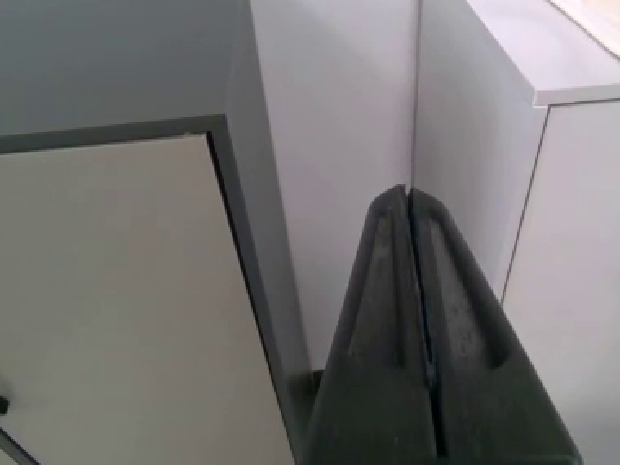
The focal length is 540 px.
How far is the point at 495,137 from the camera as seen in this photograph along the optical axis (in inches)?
14.72

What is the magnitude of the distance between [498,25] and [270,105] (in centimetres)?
31.8

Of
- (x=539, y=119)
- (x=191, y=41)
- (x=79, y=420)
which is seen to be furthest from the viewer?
(x=79, y=420)

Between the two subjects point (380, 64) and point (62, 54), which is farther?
point (380, 64)

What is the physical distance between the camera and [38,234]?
1.195 ft

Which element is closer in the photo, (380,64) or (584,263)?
(584,263)

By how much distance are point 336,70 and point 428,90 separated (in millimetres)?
110

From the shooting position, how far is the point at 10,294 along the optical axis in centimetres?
40.1

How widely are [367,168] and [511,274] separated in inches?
12.70

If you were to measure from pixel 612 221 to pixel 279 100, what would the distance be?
15.36 inches

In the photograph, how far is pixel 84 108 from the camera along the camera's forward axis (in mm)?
345

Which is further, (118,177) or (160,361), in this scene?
(160,361)

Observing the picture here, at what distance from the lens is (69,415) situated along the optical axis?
0.516m

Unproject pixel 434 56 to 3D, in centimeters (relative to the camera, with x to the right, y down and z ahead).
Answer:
(12.5, -17.5, 51.9)

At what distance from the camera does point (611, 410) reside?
1.964 feet

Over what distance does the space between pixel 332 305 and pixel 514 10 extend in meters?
0.598

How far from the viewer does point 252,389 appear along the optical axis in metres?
0.511

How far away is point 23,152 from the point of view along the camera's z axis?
1.062 feet

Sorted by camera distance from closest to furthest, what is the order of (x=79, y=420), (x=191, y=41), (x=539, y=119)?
(x=539, y=119), (x=191, y=41), (x=79, y=420)

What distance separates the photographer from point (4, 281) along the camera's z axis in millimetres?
391

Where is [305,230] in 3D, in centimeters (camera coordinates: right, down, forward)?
(-0.3, -0.3, 77.8)

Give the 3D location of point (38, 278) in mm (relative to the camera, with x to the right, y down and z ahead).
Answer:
(-187, 32, 391)

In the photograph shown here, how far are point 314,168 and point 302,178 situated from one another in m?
0.022
